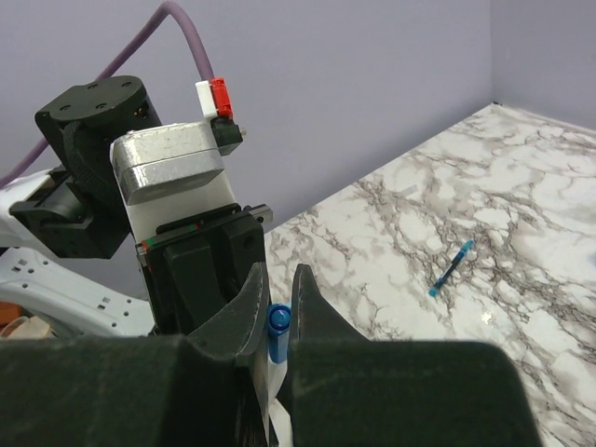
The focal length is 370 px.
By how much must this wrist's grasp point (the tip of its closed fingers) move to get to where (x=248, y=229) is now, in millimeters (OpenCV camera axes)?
(-22, -17, 49)

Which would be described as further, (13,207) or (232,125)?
(13,207)

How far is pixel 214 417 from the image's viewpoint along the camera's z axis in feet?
0.156

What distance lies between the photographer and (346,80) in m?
0.694

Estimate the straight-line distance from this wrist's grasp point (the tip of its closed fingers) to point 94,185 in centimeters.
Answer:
15.8

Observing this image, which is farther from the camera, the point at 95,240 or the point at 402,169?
the point at 402,169

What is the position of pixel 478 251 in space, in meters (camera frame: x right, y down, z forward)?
(0.269, 0.040, 0.551)

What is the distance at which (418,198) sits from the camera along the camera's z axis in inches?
26.71

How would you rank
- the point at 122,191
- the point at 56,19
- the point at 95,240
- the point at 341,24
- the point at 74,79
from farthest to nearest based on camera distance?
the point at 341,24 > the point at 74,79 > the point at 56,19 > the point at 95,240 > the point at 122,191

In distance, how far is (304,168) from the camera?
761 mm

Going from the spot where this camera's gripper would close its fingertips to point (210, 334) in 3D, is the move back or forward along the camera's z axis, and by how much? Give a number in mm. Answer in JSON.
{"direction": "back", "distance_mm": 69}

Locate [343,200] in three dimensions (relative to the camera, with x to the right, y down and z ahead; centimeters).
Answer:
(8.7, -5.1, 75.1)

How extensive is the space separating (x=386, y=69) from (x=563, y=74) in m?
0.316

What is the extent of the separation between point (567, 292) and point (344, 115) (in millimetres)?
480

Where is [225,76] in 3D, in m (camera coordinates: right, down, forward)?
(-0.126, -0.250, 0.612)

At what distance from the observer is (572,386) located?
389 mm

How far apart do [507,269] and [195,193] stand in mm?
480

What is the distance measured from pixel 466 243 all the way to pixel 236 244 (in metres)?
0.473

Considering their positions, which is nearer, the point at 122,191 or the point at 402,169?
the point at 122,191

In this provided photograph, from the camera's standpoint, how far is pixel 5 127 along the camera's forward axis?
53.7cm

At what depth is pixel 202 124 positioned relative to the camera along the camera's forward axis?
0.521ft

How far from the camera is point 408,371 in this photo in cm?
3.3

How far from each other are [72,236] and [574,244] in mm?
600

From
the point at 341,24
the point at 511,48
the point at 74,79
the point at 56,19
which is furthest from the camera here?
the point at 511,48

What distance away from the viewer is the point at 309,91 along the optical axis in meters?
0.679

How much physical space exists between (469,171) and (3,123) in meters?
0.772

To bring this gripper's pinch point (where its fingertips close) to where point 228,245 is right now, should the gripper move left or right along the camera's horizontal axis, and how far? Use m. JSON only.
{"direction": "left", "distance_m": 0.032}
